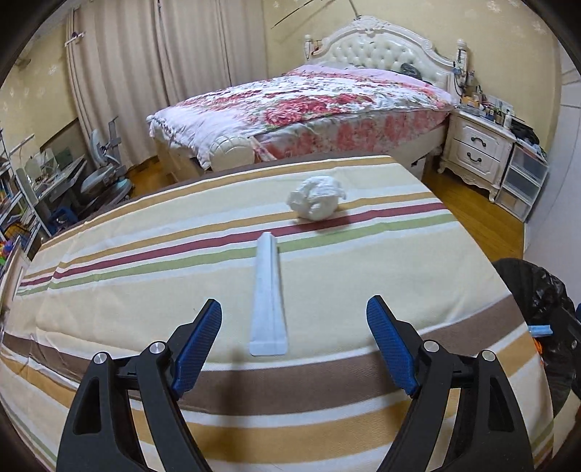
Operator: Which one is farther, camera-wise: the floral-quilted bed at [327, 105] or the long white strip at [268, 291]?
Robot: The floral-quilted bed.
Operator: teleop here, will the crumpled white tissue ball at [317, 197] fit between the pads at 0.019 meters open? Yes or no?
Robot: No.
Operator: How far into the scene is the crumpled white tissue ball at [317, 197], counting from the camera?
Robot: 0.182 meters.
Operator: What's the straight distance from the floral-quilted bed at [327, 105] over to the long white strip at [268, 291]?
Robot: 0.633 meters.
